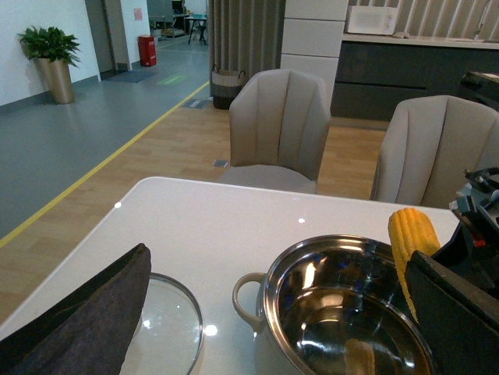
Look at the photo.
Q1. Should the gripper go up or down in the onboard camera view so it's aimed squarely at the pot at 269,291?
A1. down

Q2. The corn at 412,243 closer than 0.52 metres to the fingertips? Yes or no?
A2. yes

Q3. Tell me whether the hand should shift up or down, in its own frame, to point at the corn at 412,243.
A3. down

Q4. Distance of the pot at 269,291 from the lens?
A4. approximately 0.368 metres

